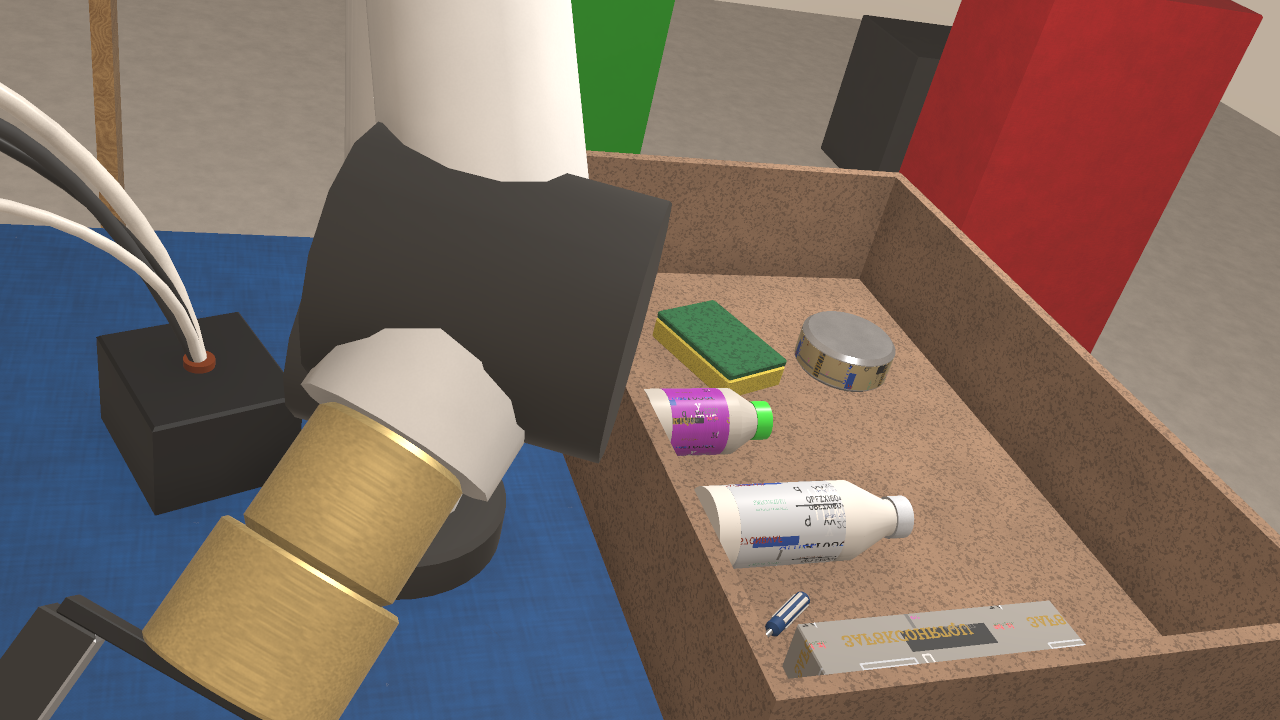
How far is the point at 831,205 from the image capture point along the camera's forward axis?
111.1cm

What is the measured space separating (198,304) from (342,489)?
576 millimetres

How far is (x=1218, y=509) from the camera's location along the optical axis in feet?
2.497

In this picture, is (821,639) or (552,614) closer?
(821,639)

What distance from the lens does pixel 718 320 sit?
0.990 m

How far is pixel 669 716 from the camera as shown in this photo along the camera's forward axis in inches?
25.43

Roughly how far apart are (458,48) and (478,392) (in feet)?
0.412

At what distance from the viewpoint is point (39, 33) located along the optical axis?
11.713 feet

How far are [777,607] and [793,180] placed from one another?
47.6 cm

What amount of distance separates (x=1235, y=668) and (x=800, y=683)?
0.286 metres

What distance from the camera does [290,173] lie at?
10.330 ft

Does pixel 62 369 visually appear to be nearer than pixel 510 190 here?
No

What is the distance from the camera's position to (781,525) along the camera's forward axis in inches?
29.29

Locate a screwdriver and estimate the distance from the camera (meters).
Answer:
(787, 614), 0.728 meters

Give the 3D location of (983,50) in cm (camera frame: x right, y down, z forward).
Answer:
(77.7, -70.0, 256.0)

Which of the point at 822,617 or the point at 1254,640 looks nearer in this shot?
the point at 1254,640

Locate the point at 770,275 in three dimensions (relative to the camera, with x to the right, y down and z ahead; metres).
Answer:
(0.131, -0.085, 1.140)

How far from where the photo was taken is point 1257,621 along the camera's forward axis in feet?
2.404

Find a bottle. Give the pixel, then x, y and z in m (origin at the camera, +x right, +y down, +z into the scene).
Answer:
(801, 521), at (0.107, 0.107, 0.749)
